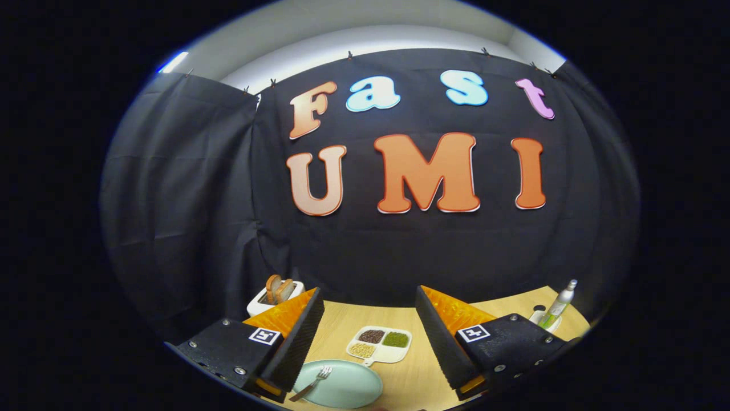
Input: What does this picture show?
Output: It shows a fisheye view of a gripper over a table set with food items and tableware, in front of a black curtain decorated with big letters.
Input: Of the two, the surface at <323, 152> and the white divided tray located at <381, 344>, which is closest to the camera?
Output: the white divided tray located at <381, 344>
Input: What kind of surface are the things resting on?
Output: A light wooden table
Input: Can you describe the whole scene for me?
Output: A two-jawed black and orange gripper reaches over a light wooden table that holds a pale plate with a fork, a divided tray of small grains or beans, a white toaster with bread, and a bottle. Behind the table hangs a black cloth with large colourful letters spelling "Fast UMI". The view is a round fisheye image with black around it.
